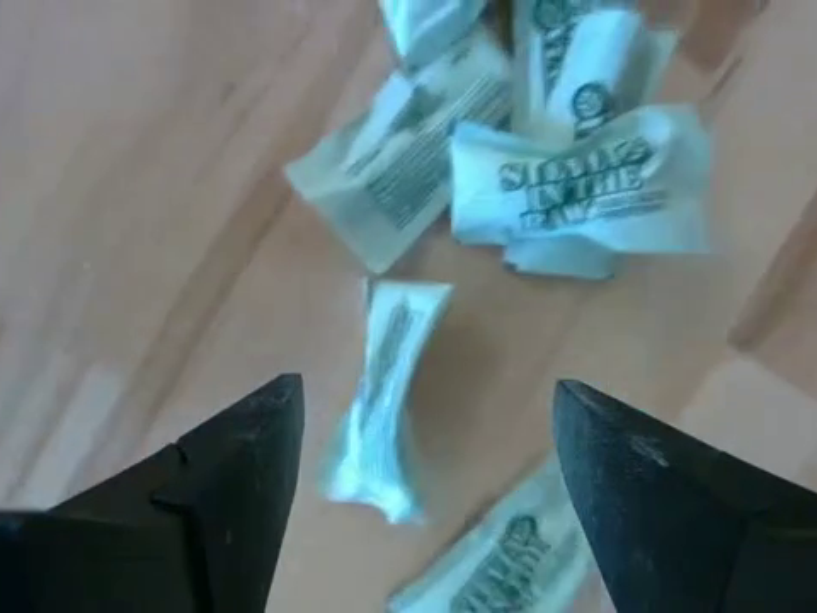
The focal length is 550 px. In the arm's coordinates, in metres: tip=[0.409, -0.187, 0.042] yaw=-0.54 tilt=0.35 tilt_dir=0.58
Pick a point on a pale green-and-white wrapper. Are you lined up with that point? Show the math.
Pale green-and-white wrapper: pixel (366, 470)
Going straight down, the gripper lands at: (412, 385)
Error right in the image ≈ -0.011 m
Error up in the image ≈ -0.020 m
Image right, in the arm's axes = (cos(yaw), sin(yaw)) = (cos(-0.54), sin(-0.54)) = (0.858, -0.514)
Image up, in the arm's axes = (-sin(yaw), cos(yaw)) = (0.514, 0.858)
Move = error right × image right + error up × image up = -0.011 × (0.858, -0.514) + (-0.020) × (0.514, 0.858) = (-0.020, -0.012) m
New position = tip + move = (0.409, -0.187) + (-0.020, -0.012) = (0.389, -0.199) m
Length of the move = √((-0.020)² + (-0.012)²) = 0.023 m
Lined up (within 0.02 m)? 0.023 ≥ 0.02, so no
